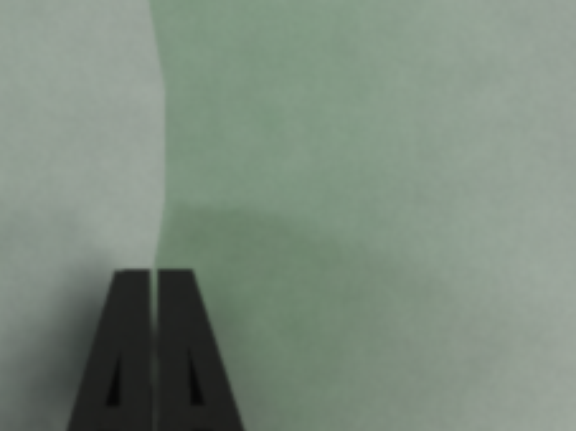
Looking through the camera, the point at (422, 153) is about 17.2 cm away.
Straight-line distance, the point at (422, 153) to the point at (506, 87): 1.3 cm.
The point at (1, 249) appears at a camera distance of 16.4 cm.
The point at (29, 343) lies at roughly 16.4 cm from the camera.
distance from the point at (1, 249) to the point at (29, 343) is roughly 1.2 cm
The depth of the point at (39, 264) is 16.5 cm.
